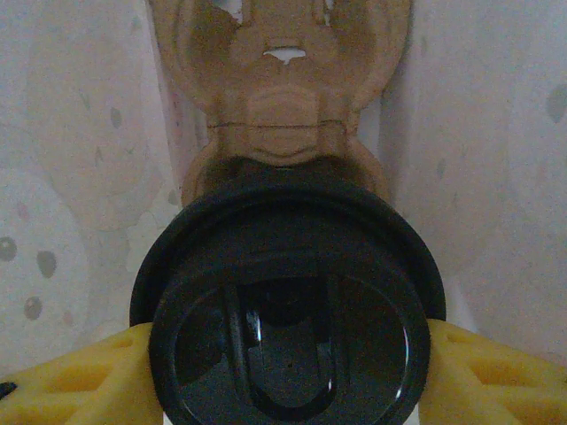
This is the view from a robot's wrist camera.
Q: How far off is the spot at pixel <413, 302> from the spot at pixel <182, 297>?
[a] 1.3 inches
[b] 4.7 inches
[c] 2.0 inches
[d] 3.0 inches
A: c
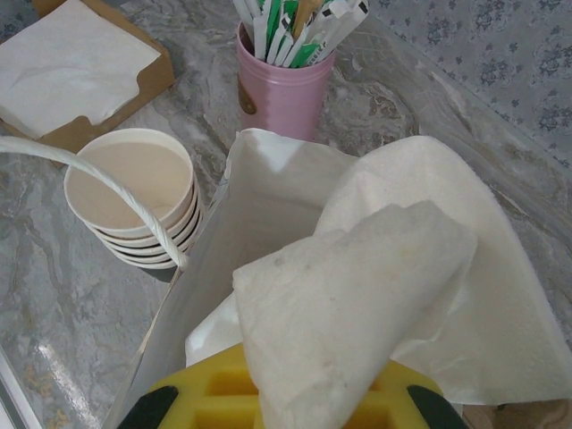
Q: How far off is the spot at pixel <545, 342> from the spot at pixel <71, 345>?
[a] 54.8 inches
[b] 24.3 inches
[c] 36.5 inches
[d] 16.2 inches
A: d
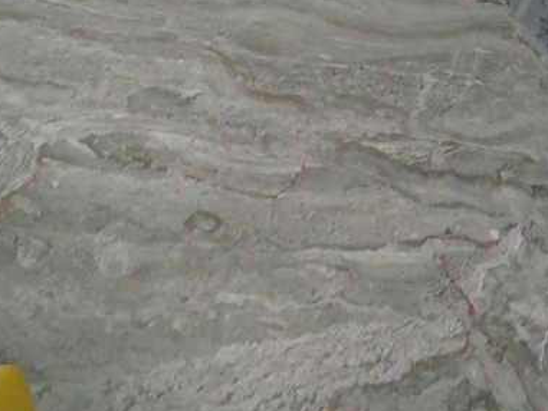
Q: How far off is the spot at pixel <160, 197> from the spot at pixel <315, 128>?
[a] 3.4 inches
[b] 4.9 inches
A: a
